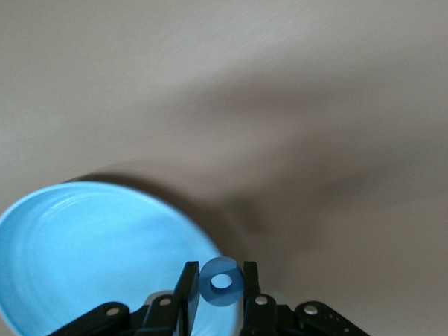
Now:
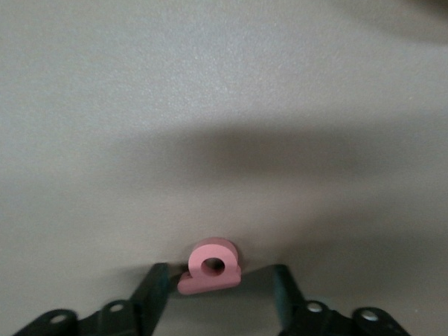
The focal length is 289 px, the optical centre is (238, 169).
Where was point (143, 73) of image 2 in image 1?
[441, 78]
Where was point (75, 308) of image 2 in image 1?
[373, 249]
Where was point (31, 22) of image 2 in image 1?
[359, 54]
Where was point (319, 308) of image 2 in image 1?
on the gripper
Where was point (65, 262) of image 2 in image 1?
[369, 219]
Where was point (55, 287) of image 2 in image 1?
[360, 237]
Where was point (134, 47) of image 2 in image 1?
[436, 59]
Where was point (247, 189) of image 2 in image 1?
out of view
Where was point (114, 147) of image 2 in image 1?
[413, 134]
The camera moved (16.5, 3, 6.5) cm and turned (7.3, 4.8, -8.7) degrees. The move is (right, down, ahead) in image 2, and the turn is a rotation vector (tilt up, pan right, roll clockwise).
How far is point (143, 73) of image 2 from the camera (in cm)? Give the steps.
In image 1: (441, 78)
Lens distortion: small
Corrected for the turn = (441, 78) rotated by (-7.3, -4.8, 8.7) degrees = (410, 148)
Disparity in x = 410 - 143 = 267 px
Pixels from centre = 410 - 238 = 172 px
Depth = (focal length · move right - pixels from centre · move ahead) / disparity = (289 · 16.5 - 172 · 6.5) / 267 = (4768.5 - 1118) / 267 = 3650.5 / 267 = 13.7 cm
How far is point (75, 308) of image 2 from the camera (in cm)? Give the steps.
In image 1: (373, 249)
Lens distortion: small
Corrected for the turn = (373, 249) rotated by (-7.3, -4.8, 8.7) degrees = (334, 305)
Disparity in x = 334 - 75 = 259 px
Pixels from centre = 334 - 238 = 96 px
Depth = (focal length · move right - pixels from centre · move ahead) / disparity = (289 · 16.5 - 96 · 6.5) / 259 = (4768.5 - 624) / 259 = 4144.5 / 259 = 16.0 cm
